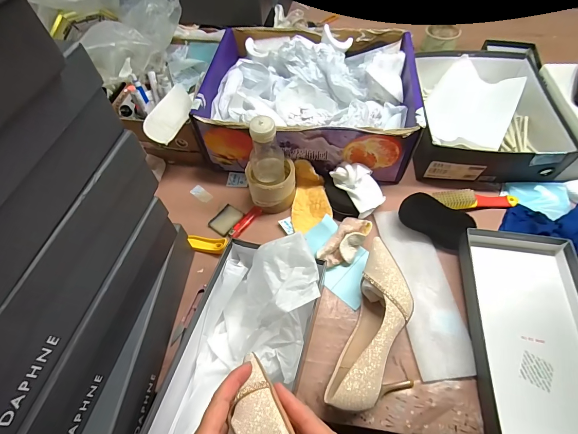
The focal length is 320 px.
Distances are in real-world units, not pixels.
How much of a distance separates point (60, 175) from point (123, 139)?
88 mm

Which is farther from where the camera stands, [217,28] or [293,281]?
[217,28]

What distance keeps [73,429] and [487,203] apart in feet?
2.323

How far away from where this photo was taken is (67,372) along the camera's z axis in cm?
31.7

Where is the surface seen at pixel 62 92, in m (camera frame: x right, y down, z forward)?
(-0.185, -0.102, 0.259)

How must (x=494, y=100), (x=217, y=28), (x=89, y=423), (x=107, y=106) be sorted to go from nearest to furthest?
(x=107, y=106) < (x=89, y=423) < (x=494, y=100) < (x=217, y=28)

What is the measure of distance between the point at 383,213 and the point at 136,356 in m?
0.461

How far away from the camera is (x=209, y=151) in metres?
0.632

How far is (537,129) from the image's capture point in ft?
2.175

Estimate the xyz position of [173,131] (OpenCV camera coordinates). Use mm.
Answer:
(-216, -160, 589)

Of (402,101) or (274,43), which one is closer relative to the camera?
(402,101)

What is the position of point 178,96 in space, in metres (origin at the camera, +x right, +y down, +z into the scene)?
(-0.220, -0.240, 0.632)

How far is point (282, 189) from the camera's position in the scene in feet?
1.822

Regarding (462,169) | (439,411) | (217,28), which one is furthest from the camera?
(217,28)

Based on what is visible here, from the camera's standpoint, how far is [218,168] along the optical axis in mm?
682

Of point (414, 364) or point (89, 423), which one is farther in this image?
point (414, 364)

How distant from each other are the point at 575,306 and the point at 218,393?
20.97 inches

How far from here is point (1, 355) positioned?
9.94 inches

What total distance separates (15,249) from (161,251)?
215 mm

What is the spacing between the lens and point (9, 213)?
23.5 centimetres

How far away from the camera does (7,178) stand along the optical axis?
0.744 ft

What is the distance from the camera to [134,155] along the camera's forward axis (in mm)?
364

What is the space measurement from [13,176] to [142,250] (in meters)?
0.188
